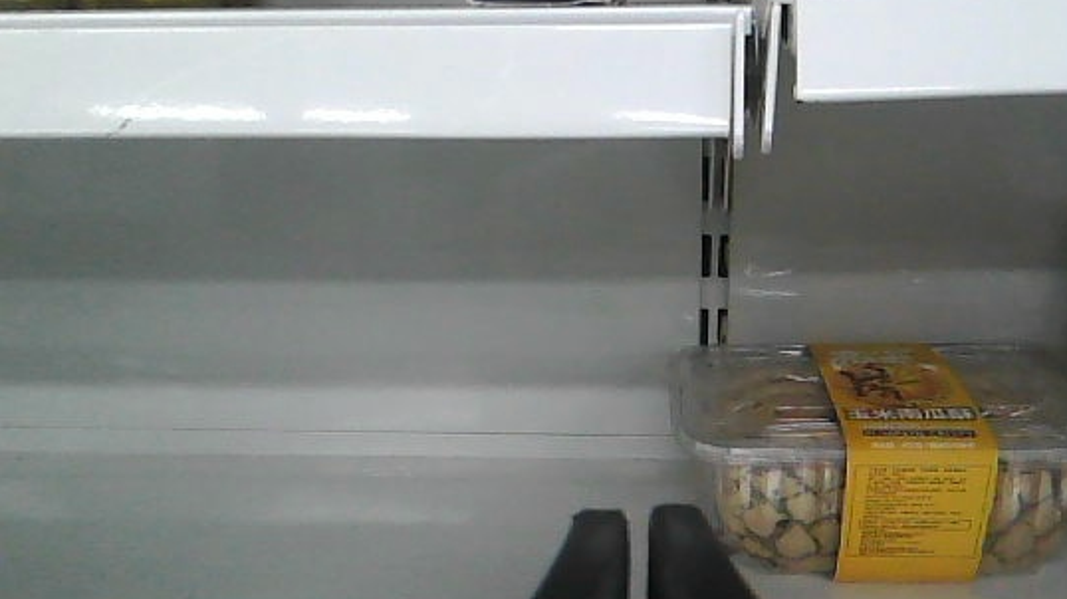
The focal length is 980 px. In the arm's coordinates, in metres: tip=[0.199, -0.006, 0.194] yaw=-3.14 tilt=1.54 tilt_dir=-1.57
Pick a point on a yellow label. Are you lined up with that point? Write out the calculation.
Yellow label: pixel (901, 459)
Going straight down, the gripper lands: below the image
Error right in the image ≈ 0.132 m
Error up in the image ≈ 0.320 m
Image right, in the arm's axes = (cos(yaw), sin(yaw)) = (cos(-3.14), sin(-3.14)) = (-1.000, -0.002)
Image up, in the arm's axes = (-sin(yaw), cos(yaw)) = (0.002, -1.000)
Move = error right × image right + error up × image up = 0.132 × (-1.000, -0.002) + 0.320 × (0.002, -1.000) = (-0.131, -0.320) m
Target = tip + move = (0.199, -0.006) + (-0.131, -0.320) = (0.068, -0.326) m
Length of the move = √((-0.131)² + (-0.320)²) = 0.346 m
Lined up (within 0.02 m)? 0.346 ≥ 0.02, so no
